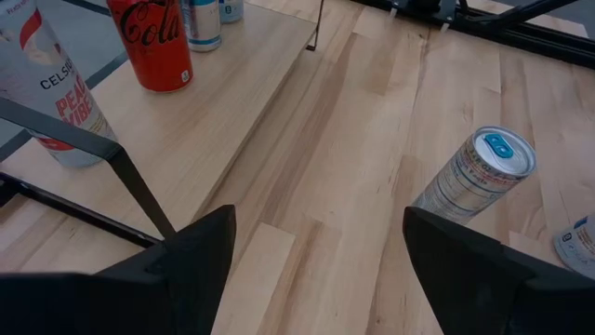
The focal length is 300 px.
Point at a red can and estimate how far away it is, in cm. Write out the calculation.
Location: (147, 19)
Opposite edges: (126, 48), (185, 36)
Apparent span = sqrt((185 - 126)^2 + (48 - 36)^2) = 60 px
True span: about 6.2 cm
Depth = focal length * true span / apparent span = 300 * 6.2 / 60 = 31.0 cm
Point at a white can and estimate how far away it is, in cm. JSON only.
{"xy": [199, 42], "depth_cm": 40.8}
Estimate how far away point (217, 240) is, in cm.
8.5
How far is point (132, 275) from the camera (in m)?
0.058
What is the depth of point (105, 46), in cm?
201.9
